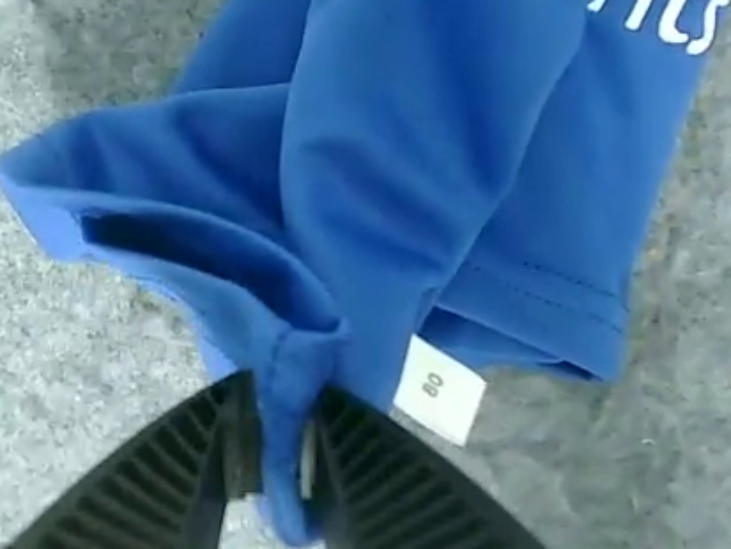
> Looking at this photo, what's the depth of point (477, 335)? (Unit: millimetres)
173 mm
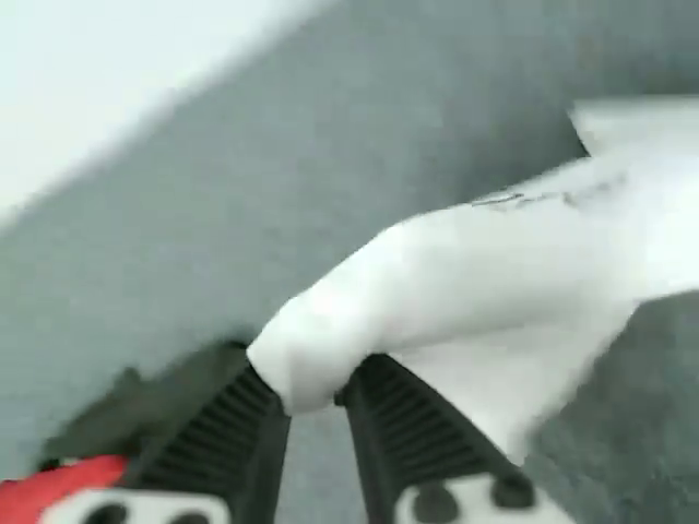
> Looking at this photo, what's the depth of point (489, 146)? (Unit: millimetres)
331 mm
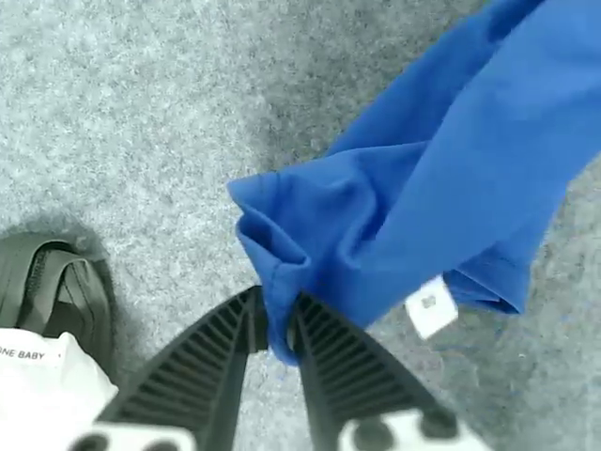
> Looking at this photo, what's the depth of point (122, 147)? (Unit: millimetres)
228 mm
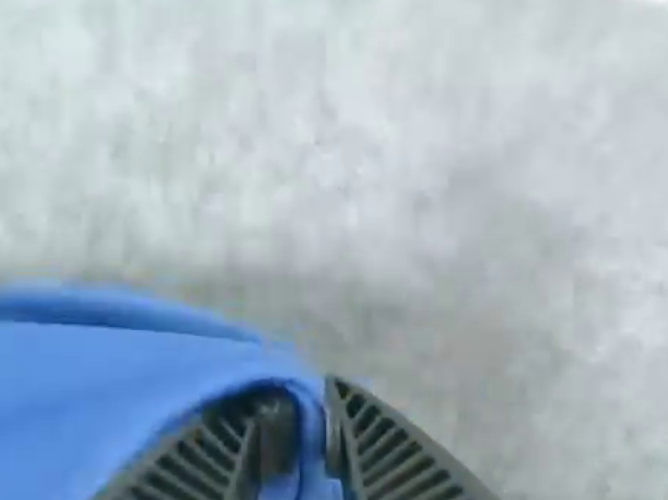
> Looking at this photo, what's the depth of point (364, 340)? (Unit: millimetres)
262 mm
